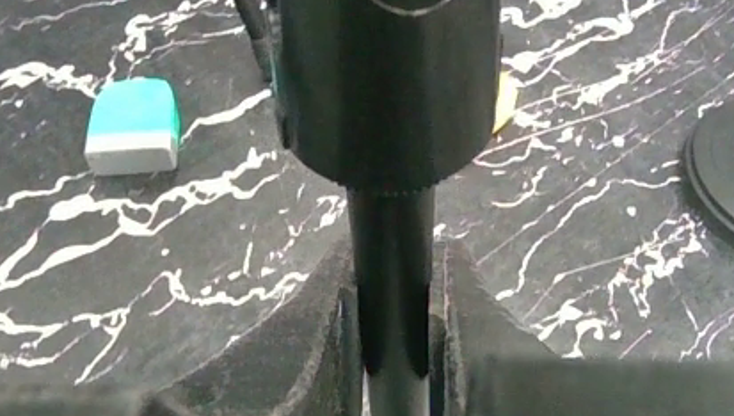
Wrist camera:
Question: Which one is closer to the lens, the surface at (38,376) or the surface at (642,18), in this image?
Answer: The surface at (38,376).

Question: What is the distance between the camera and the surface at (365,47)? Roughly is fine.
Answer: The surface at (365,47) sits about 0.07 metres away.

Question: Looking at this photo, what's the depth of the surface at (598,253)? Roughly is fine.
Answer: Its depth is about 0.39 metres.

Question: In the actual world, the surface at (598,253) is how far from the surface at (322,415)? Roughly is fine.
Answer: Roughly 0.34 metres.

